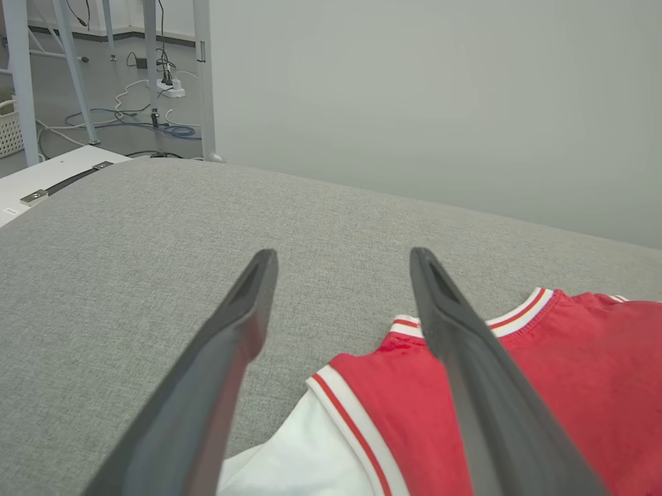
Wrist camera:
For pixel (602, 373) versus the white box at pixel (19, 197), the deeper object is the white box at pixel (19, 197).
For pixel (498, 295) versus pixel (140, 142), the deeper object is pixel (140, 142).
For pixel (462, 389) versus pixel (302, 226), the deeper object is pixel (302, 226).
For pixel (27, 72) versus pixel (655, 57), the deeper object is pixel (27, 72).
